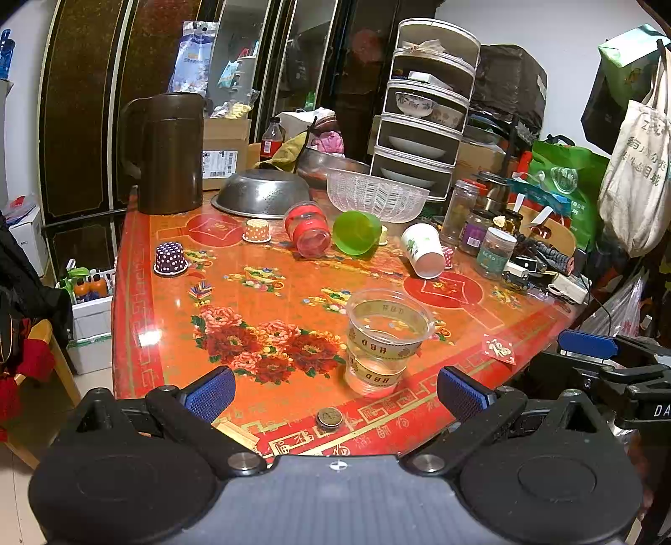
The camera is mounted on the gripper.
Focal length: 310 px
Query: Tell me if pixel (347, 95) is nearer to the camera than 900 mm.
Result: no
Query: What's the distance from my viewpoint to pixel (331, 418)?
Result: 241 mm
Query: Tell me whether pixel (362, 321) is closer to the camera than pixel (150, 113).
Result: yes
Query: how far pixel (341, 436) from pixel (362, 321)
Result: 100 mm
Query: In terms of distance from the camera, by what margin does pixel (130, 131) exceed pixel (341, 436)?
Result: 223 mm
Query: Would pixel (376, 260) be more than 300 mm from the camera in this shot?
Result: yes
